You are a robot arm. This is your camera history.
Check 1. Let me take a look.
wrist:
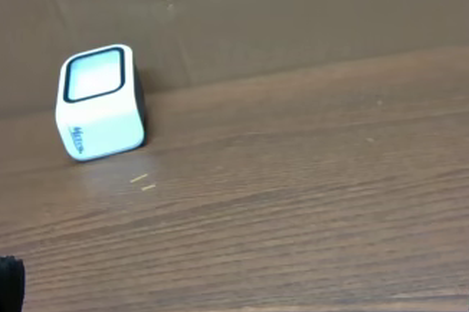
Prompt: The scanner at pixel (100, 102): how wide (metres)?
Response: 0.093 meters

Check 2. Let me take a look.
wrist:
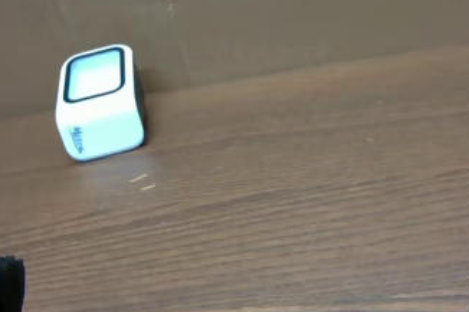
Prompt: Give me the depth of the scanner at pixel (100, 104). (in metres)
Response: 0.502 meters

